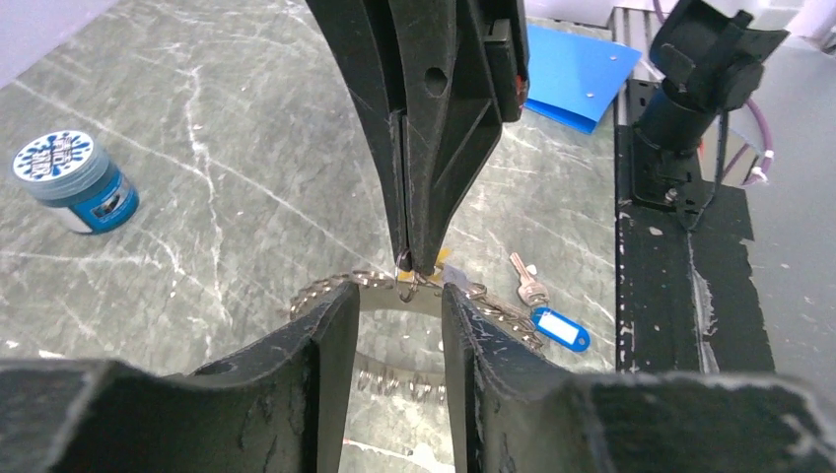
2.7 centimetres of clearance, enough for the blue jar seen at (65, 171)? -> No.
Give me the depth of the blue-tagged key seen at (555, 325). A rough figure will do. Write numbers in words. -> Thirty-four centimetres.
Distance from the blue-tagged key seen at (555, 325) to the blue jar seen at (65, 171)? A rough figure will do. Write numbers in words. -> Forty-one centimetres.
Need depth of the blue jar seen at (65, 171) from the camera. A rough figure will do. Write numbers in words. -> Thirty-three centimetres.
